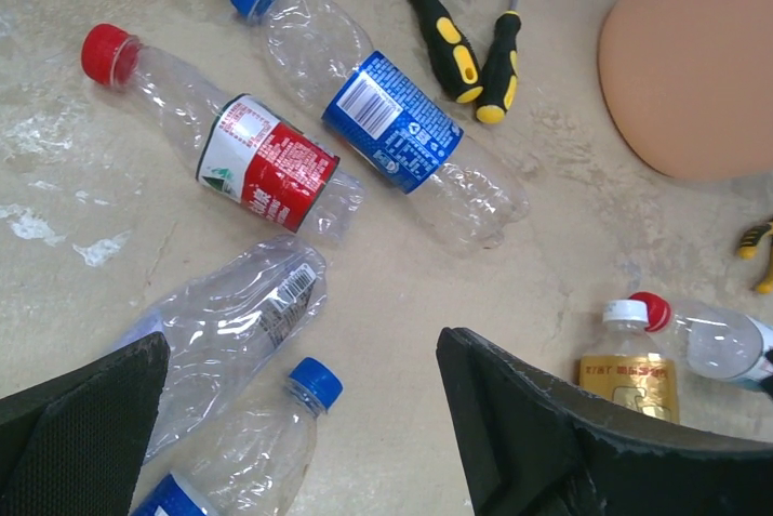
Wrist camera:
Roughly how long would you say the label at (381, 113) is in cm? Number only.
7.5
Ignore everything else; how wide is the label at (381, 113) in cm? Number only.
5.2
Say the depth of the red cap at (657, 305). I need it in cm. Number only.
37.5
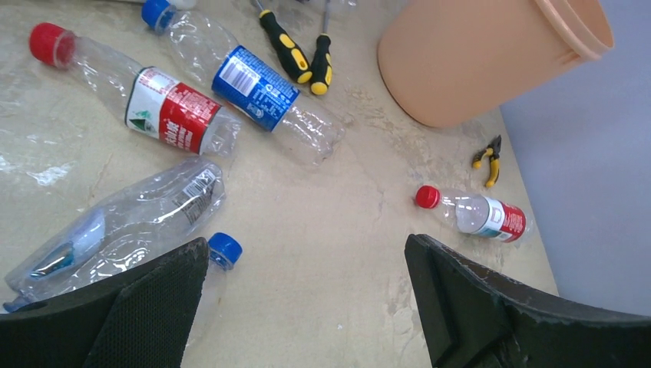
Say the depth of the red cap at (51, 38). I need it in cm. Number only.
25.8
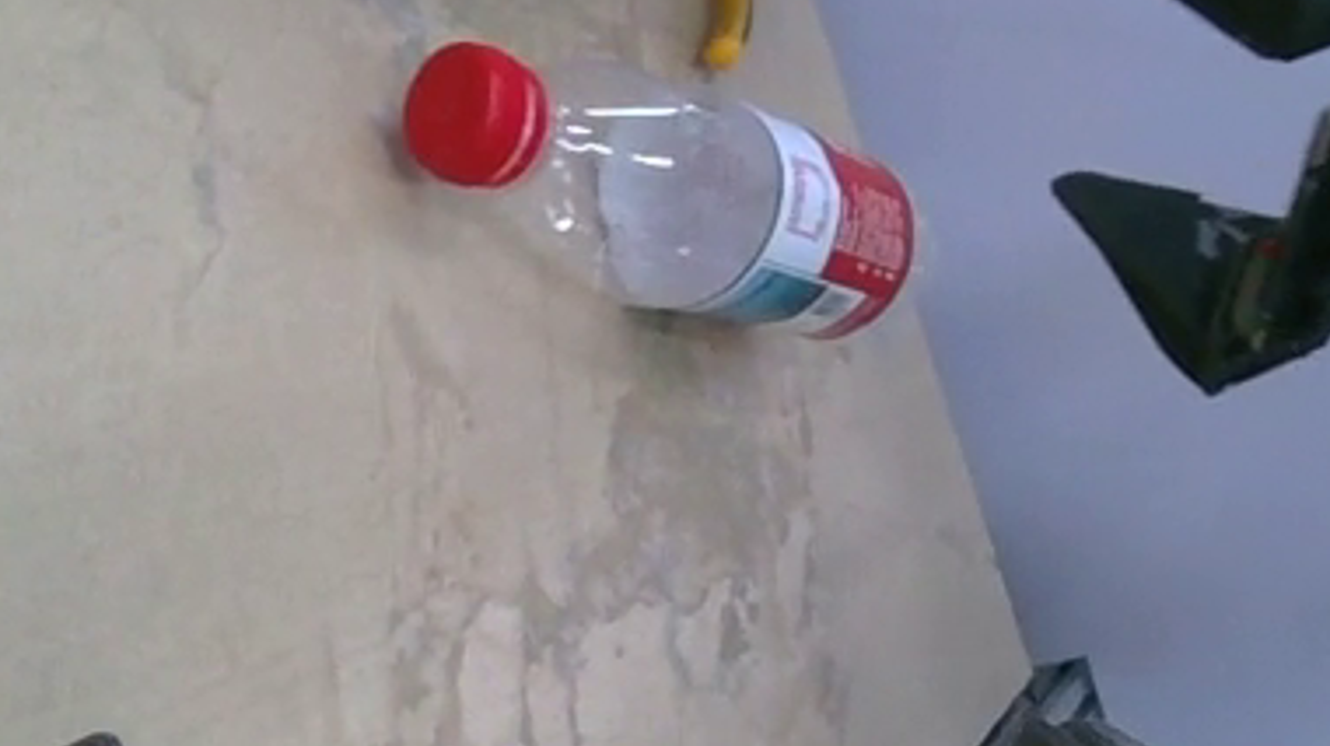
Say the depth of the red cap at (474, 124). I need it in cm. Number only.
34.5
